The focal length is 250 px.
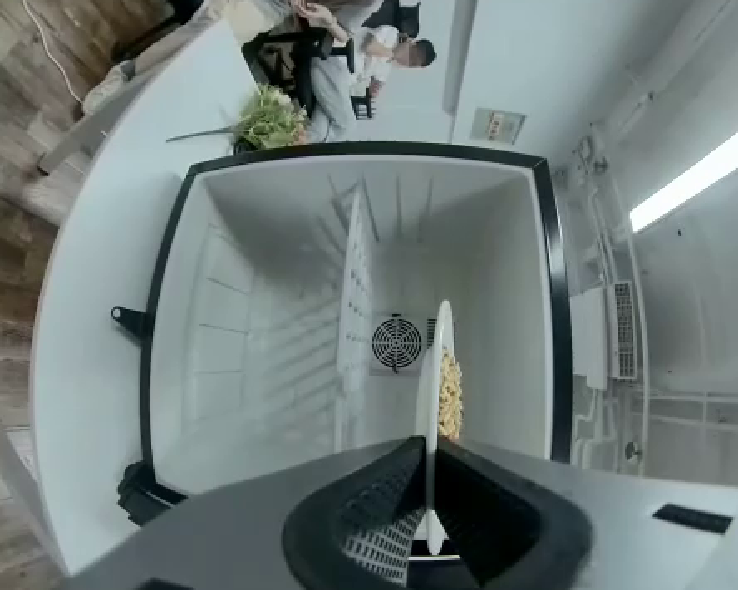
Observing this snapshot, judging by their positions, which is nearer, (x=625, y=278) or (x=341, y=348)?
(x=341, y=348)

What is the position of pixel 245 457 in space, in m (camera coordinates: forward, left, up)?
(0.353, 0.213, -0.256)

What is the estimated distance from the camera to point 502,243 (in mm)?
276

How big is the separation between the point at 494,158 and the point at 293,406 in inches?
17.58

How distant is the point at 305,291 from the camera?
433 mm

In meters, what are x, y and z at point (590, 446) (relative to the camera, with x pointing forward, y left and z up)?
(1.424, -1.908, -1.336)

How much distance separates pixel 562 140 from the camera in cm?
206.7

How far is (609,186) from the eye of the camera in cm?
172.1

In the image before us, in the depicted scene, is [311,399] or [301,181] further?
[311,399]

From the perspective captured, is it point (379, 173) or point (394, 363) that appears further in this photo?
point (394, 363)

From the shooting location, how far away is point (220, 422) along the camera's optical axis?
31.8cm

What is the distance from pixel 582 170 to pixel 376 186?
127.86 inches

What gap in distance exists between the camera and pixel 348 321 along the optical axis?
0.848 ft

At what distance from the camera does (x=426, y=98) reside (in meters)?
2.072

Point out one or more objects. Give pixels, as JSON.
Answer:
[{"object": "plate", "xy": [431, 413]}]

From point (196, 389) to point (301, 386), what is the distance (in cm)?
15.9

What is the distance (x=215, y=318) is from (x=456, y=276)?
0.373 m

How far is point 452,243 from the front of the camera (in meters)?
0.395
